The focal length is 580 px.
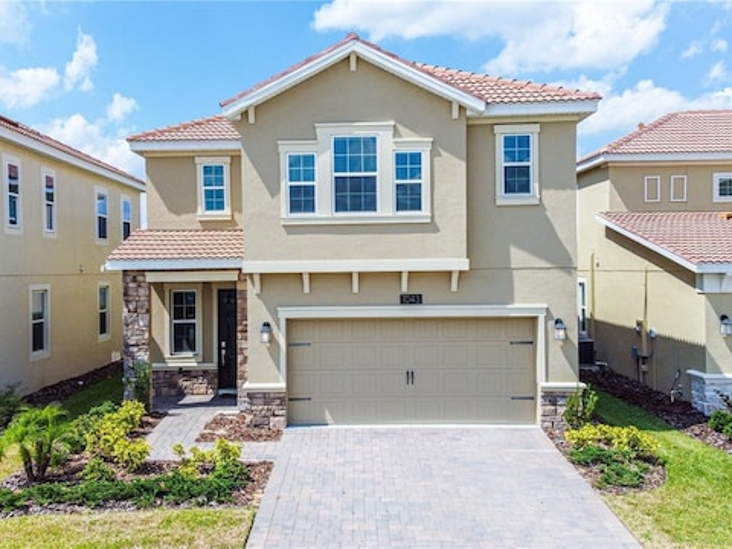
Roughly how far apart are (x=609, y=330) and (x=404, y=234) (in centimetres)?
939

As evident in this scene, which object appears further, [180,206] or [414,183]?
[180,206]

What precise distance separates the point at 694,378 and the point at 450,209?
688 centimetres

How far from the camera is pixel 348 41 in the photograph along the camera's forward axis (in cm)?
1116

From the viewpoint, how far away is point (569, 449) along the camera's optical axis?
1081 cm

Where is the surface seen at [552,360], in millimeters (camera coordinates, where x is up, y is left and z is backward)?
(-1733, -3744, -11935)

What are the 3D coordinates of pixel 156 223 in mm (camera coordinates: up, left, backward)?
(1308, 5368, -14626)

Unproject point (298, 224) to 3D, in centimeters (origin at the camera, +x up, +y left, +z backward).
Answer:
(98, 135, -1148)

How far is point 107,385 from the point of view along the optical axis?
16210 millimetres

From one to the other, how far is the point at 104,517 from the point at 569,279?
9258 millimetres

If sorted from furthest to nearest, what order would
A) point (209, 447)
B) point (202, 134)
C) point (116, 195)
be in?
point (116, 195), point (202, 134), point (209, 447)

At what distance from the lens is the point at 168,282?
13989 mm

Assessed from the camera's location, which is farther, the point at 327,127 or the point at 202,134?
the point at 202,134

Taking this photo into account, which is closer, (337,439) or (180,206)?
(337,439)

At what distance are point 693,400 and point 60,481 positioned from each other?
12.9 m

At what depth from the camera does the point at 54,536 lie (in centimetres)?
729

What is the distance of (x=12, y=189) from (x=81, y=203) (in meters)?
3.61

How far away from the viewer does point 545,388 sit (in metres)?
11.9

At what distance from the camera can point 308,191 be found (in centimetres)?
1153

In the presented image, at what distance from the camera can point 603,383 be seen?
16041mm

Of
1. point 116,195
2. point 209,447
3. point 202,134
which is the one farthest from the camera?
point 116,195

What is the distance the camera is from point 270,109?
37.7 feet

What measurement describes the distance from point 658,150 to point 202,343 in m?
13.6
